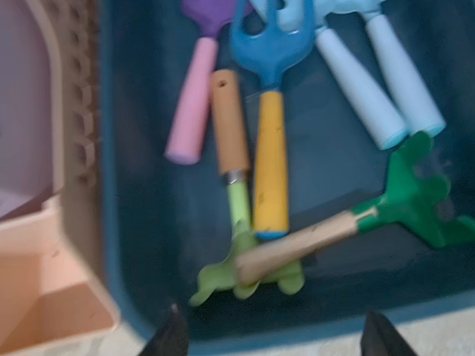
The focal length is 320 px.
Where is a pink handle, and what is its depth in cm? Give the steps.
Location: (192, 109)
Endpoints: (180, 164), (211, 38)
Size in pixels = sqrt((211 - 180)^2 + (164 - 38)^2) = 130 px
Actual size: about 10.4 cm
Depth = focal length * actual size / size in pixels = 320 * 10.4 / 130 = 25.6 cm
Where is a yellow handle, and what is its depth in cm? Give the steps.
Location: (270, 173)
Endpoints: (271, 91), (271, 238)
Size in pixels = 238 - 91 = 147 px
Actual size: about 10.3 cm
Depth = focal length * actual size / size in pixels = 320 * 10.3 / 147 = 22.4 cm
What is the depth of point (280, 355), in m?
0.222
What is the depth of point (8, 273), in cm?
21.4
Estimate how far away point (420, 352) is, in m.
0.215
